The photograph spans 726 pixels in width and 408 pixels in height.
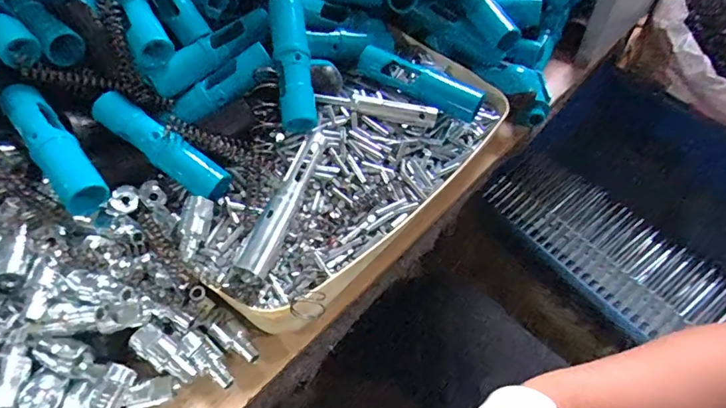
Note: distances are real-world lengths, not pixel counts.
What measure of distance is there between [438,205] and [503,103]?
13.2 cm

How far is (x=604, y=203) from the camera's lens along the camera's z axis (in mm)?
737

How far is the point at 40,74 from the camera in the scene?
379 mm

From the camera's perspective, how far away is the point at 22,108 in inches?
14.62

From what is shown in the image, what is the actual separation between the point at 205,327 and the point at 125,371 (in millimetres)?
63

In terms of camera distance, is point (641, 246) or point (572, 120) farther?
point (572, 120)

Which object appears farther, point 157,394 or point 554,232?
point 554,232

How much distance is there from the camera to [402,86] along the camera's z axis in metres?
0.445

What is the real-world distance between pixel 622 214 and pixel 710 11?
0.784 metres

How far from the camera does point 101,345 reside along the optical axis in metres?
0.338

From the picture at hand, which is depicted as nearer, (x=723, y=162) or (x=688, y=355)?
(x=688, y=355)

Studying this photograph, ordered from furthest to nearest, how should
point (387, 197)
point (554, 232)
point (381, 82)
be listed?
point (554, 232) → point (381, 82) → point (387, 197)

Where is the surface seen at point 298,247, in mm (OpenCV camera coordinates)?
(-49, 33, 358)

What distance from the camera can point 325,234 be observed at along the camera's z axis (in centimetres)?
37.2

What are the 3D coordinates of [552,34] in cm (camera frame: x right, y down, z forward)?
(24.7, -21.9, 60.7)

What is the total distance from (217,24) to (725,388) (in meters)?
0.504

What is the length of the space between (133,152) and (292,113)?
14.0 cm

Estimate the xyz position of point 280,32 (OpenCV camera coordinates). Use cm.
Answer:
(-7.4, -15.5, 42.1)

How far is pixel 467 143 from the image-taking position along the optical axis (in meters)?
0.455

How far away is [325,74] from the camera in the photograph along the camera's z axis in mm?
434

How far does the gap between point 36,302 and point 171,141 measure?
0.484 feet

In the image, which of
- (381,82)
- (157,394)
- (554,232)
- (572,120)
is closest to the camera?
(157,394)

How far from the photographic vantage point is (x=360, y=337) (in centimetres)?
81.8
